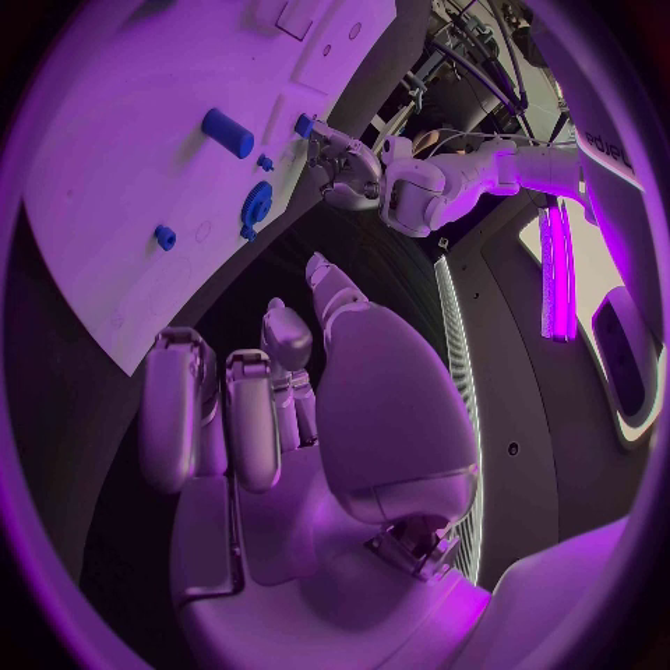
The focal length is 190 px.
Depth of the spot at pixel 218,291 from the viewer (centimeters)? ~32.5 cm
